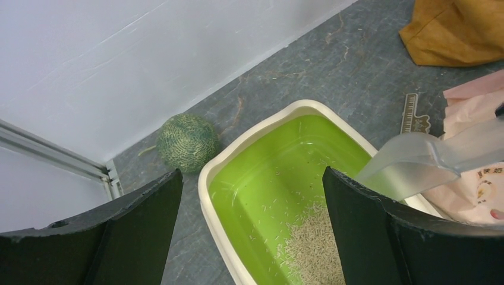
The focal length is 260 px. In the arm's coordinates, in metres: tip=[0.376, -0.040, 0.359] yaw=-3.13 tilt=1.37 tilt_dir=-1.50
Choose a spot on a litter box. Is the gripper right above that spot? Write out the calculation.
Litter box: at (260, 183)
Going straight down, the gripper lands at: (307, 242)
Gap right in the image ≈ -0.082 m
Gap up in the image ≈ 0.111 m
Image right, in the arm's axes = (cos(yaw), sin(yaw)) = (cos(-3.13), sin(-3.13)) = (-1.000, -0.012)
Image up, in the arm's axes = (-sin(yaw), cos(yaw)) = (0.012, -1.000)
Move = gap right × image right + gap up × image up = -0.082 × (-1.000, -0.012) + 0.111 × (0.012, -1.000) = (0.083, -0.110) m
Goal = tip + move = (0.376, -0.040) + (0.083, -0.110) = (0.459, -0.150) m
Length of the move = √(0.083² + (-0.110)²) = 0.138 m
Lined up (within 0.02 m)? 0.138 ≥ 0.02, so no
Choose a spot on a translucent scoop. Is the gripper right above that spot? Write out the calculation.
Translucent scoop: at (419, 161)
Going straight down, the gripper lands at: (307, 242)
Gap right in the image ≈ 0.113 m
Gap up in the image ≈ 0.026 m
Image right, in the arm's axes = (cos(yaw), sin(yaw)) = (cos(-3.13), sin(-3.13)) = (-1.000, -0.012)
Image up, in the arm's axes = (-sin(yaw), cos(yaw)) = (0.012, -1.000)
Move = gap right × image right + gap up × image up = 0.113 × (-1.000, -0.012) + 0.026 × (0.012, -1.000) = (-0.113, -0.027) m
Goal = tip + move = (0.376, -0.040) + (-0.113, -0.027) = (0.263, -0.067) m
Length of the move = √((-0.113)² + (-0.027)²) = 0.116 m
Lined up (within 0.02 m)? 0.116 ≥ 0.02, so no
